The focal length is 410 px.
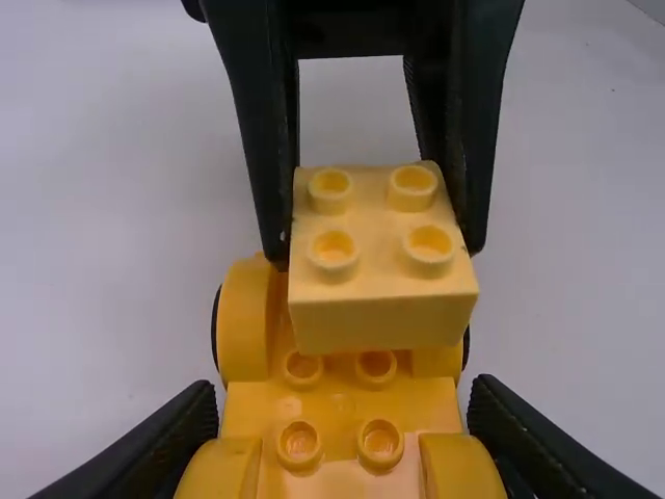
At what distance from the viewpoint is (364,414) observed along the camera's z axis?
0.284ft

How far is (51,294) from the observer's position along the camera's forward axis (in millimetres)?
133

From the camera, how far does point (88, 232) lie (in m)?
0.152

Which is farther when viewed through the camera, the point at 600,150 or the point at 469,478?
the point at 600,150

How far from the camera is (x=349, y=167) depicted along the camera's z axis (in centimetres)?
9.0

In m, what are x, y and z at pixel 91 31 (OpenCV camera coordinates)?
(-0.177, -0.157, 0.284)

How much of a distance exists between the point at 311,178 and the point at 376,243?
0.021 m

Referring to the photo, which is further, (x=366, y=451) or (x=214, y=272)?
(x=214, y=272)

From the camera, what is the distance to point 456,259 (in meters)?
0.074

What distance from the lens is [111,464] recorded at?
0.058 metres

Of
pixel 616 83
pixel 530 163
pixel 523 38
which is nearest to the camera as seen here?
pixel 530 163

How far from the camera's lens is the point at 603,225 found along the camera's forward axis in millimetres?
155

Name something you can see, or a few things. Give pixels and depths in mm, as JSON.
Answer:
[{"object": "pale yellow two-by-two block", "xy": [384, 282], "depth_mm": 72}]

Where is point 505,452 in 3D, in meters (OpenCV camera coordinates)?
(0.030, 0.037, 0.074)

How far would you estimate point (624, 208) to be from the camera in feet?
0.529

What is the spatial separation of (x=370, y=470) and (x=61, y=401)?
0.287ft

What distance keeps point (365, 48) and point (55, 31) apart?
0.277 m

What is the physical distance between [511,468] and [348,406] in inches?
1.31
